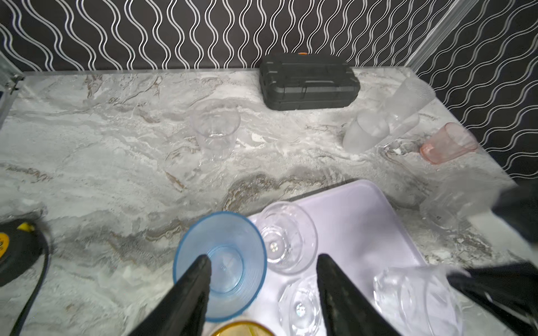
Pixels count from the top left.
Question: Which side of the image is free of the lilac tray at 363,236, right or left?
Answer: Left.

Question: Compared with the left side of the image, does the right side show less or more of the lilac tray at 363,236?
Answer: More.

